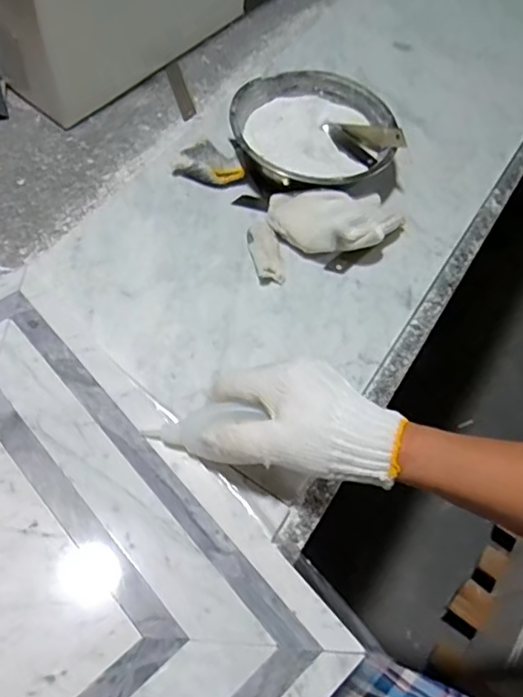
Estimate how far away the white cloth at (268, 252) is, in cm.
53.7
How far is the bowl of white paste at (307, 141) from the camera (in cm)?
58.3
